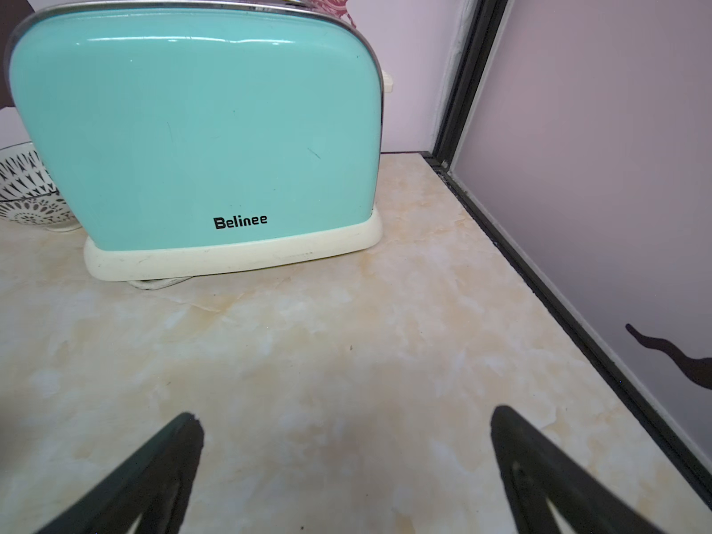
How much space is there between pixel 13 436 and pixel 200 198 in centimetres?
18.7

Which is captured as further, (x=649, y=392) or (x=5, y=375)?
(x=649, y=392)

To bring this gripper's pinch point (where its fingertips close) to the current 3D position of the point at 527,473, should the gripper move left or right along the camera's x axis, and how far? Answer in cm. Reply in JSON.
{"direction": "right", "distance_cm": 4.8}

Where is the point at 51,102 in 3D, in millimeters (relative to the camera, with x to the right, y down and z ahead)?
(-189, -95, 175)

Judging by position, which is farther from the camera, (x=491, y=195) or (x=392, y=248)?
(x=491, y=195)

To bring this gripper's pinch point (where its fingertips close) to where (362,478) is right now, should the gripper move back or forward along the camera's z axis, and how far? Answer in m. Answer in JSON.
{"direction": "forward", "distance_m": 0.102}

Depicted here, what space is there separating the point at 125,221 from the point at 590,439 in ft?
1.281

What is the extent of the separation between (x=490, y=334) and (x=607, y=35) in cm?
30.7

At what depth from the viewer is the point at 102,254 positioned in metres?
0.250

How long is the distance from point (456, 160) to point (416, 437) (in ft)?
1.565

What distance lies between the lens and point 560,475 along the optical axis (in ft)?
0.230

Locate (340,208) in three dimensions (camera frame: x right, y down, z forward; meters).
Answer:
(-0.015, -0.052, 0.280)

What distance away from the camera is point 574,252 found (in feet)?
1.199

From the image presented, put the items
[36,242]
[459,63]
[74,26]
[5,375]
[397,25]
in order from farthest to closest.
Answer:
[459,63] > [397,25] > [36,242] > [5,375] > [74,26]

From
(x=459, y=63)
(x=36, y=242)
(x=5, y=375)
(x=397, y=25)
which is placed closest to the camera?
(x=5, y=375)

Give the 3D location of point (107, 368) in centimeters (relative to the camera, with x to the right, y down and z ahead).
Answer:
(-19.0, 7.2, 22.3)

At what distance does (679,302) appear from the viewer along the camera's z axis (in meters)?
0.281

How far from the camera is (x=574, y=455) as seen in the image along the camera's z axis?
22.4cm

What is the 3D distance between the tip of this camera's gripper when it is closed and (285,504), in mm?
129

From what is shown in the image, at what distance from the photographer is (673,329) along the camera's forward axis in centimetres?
28.8

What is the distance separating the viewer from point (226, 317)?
0.265m

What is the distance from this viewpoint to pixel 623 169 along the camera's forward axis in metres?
0.308

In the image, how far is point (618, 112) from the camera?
306mm

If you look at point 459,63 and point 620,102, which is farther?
point 459,63

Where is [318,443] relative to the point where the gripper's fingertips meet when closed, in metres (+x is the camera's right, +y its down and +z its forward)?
(-0.023, 0.066, 0.112)

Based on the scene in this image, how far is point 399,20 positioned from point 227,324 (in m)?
0.468

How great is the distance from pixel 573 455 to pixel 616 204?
237mm
